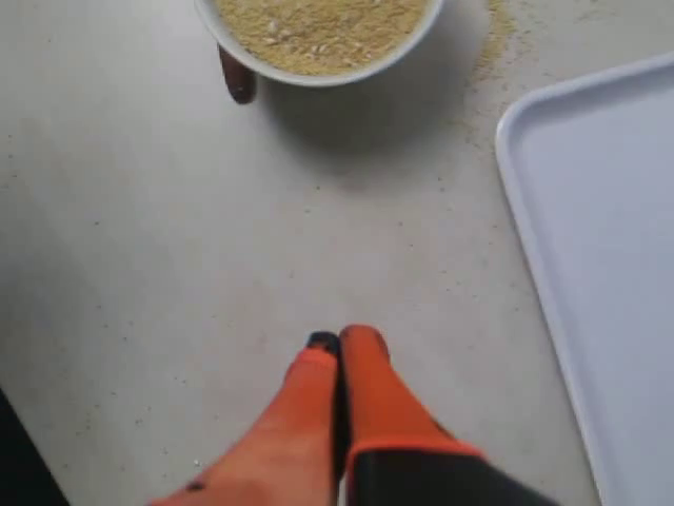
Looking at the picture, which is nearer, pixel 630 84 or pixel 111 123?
pixel 630 84

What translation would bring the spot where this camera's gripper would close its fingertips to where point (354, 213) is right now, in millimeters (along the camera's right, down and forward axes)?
(9, -44, 170)

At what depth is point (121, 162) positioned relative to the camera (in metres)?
0.303

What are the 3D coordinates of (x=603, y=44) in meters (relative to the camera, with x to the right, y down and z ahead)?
(0.148, -0.103, 0.289)

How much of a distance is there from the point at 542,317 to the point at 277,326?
142 mm

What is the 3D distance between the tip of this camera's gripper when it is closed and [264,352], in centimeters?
17.3

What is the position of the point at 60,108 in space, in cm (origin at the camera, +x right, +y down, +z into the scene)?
(-16.3, -7.3, 31.0)

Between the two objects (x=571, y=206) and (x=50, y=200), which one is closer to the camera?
(x=571, y=206)

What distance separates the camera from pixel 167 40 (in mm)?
310

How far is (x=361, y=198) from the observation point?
0.953 ft

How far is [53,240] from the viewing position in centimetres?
30.0

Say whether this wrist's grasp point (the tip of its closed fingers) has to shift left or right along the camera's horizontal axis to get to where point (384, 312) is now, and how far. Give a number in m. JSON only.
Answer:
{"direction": "right", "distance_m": 0.025}

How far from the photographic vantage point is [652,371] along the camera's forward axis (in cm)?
26.8

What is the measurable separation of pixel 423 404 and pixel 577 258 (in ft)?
0.366

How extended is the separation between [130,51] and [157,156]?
67 mm

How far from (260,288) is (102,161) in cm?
11.9

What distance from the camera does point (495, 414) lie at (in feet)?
0.895

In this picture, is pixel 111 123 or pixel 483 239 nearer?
pixel 483 239

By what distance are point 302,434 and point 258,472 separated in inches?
0.44

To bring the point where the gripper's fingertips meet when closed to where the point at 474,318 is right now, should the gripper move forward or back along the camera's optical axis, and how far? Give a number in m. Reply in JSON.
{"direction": "forward", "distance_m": 0.158}

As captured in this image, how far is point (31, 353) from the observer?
11.62 inches

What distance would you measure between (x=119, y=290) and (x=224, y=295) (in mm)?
60

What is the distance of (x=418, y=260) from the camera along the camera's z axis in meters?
0.284

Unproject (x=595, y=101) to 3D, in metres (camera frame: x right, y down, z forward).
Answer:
(0.140, -0.070, 0.282)

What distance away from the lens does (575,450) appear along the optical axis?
267mm
